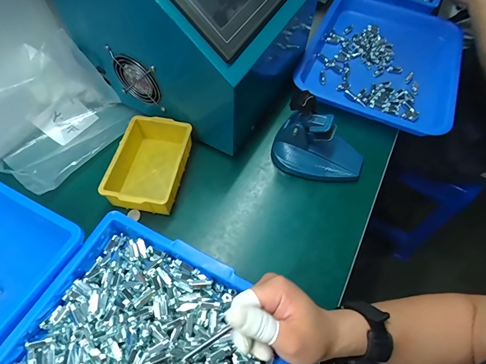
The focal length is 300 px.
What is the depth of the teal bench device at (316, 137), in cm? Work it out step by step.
Opposite edges: (271, 157), (363, 157)
Real size ≈ 14.4 cm
Size in pixels = 363 − 271 = 92 px
Depth = focal length × real size ÷ size in pixels = 300 × 14.4 ÷ 92 = 47.0 cm
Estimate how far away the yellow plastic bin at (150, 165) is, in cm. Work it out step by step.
Opposite edges: (160, 117), (131, 208)
Real size ≈ 14.9 cm
Size in pixels = √((160 − 131)² + (208 − 117)²) = 96 px
Depth = focal length × real size ÷ size in pixels = 300 × 14.9 ÷ 96 = 46.6 cm
